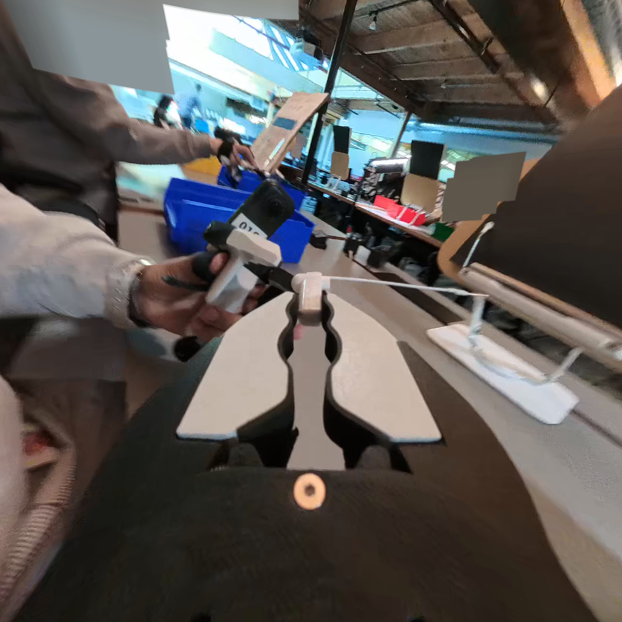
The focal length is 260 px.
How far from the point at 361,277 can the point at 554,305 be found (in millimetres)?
403

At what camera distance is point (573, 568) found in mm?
216

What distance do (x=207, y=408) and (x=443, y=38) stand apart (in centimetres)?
638.4

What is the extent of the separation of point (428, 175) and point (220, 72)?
5180mm

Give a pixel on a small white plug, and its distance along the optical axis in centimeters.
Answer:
[311, 286], 13.8 centimeters

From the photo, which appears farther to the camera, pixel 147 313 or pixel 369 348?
pixel 147 313

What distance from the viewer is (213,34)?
4536 millimetres

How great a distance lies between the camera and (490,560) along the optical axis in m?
0.04

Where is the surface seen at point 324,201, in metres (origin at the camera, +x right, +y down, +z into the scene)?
(0.150, -1.222, 2.917)

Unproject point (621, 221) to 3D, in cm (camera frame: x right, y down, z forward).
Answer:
(40.3, -11.7, 33.8)

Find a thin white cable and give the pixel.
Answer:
(403,285)

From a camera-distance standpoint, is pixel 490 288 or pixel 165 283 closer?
pixel 165 283

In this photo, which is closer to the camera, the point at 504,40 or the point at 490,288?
the point at 490,288

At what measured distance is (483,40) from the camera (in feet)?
12.97

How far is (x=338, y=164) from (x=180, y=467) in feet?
10.22

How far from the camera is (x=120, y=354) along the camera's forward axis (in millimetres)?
361

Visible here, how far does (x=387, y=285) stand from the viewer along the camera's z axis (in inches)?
27.31

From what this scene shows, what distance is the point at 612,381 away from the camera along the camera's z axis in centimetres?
239.8

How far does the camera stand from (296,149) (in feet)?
12.23
